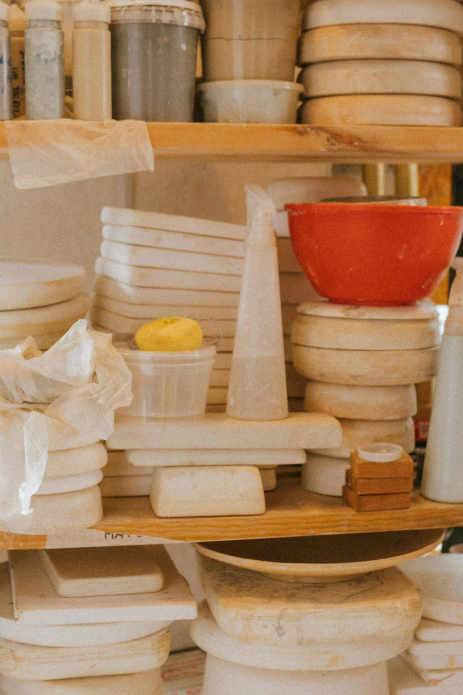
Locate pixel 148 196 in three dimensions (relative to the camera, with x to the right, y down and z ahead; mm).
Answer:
(-181, -330, 2285)

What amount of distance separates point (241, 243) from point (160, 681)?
740 millimetres

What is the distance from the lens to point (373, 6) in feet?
5.32

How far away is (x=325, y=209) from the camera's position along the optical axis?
1.64m

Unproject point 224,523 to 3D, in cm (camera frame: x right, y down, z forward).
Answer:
(-1, 26, 158)

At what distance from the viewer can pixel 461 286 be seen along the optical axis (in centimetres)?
174

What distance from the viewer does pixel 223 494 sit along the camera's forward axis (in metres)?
1.59

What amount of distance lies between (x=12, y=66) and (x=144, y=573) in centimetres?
80

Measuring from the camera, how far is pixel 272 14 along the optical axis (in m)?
1.63

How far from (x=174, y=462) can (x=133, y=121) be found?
0.51 m

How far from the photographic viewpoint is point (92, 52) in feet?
5.01

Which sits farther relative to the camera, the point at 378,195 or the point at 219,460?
the point at 378,195

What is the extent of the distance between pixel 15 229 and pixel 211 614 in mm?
955

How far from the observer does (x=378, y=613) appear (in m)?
1.64

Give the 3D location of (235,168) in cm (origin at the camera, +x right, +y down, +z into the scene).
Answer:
(1, -40, 232)

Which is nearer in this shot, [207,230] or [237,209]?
[207,230]

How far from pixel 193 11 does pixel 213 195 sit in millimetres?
763

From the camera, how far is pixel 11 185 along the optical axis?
2199 millimetres

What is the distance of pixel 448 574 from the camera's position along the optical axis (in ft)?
6.35

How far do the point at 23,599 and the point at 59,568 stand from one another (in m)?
0.08

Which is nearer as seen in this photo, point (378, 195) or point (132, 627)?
point (132, 627)
